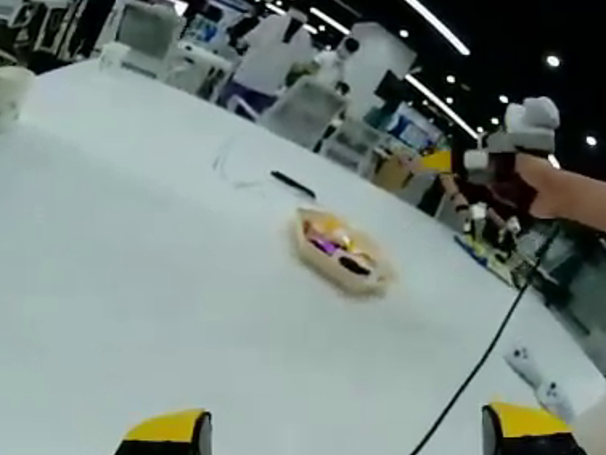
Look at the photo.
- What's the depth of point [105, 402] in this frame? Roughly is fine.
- About 7 inches
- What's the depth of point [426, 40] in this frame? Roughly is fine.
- About 193 inches
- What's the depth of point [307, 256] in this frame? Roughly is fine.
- About 20 inches
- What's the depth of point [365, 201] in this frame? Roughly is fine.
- About 43 inches
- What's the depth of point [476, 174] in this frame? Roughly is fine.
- About 16 inches
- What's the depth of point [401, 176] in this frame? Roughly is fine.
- About 193 inches
